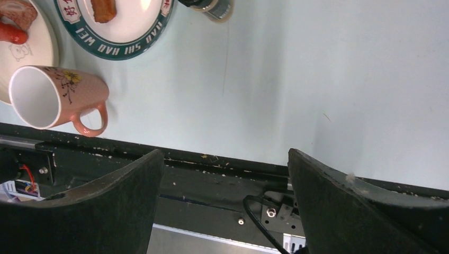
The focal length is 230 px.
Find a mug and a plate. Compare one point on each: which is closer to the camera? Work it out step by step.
Mug: pixel (78, 93), depth ~ 30.8 cm
Plate: pixel (117, 39), depth ~ 34.5 cm
Depths: 30.8 < 34.5
Closer: mug
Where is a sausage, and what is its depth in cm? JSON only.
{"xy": [13, 35], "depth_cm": 37.0}
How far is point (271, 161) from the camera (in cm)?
34.2
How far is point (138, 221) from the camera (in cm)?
10.8
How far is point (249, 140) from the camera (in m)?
0.34
